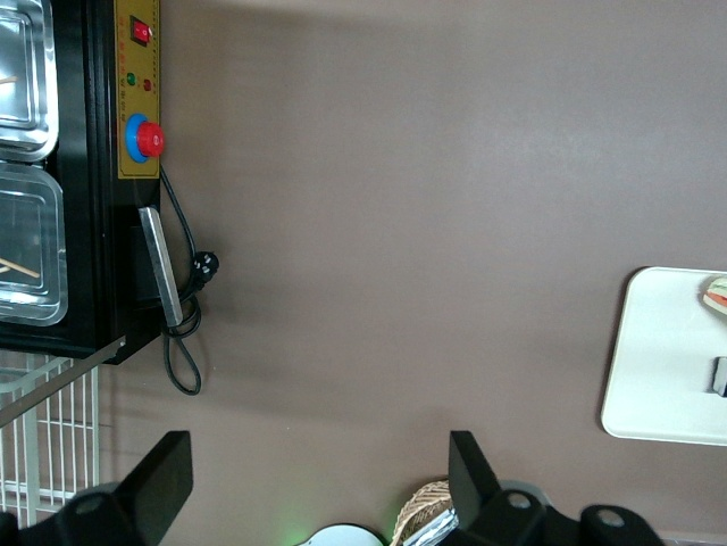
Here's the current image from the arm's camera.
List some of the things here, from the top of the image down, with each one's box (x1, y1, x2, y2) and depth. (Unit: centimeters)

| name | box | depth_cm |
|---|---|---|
| black electric machine | [0, 0, 164, 363] | 45.8 |
| clear plastic tray | [0, 164, 67, 325] | 49.1 |
| black power cord | [160, 167, 219, 396] | 58.0 |
| white tray | [602, 267, 727, 446] | 60.4 |
| white wire basket | [0, 351, 99, 528] | 69.9 |
| wicker basket | [391, 480, 452, 546] | 63.1 |

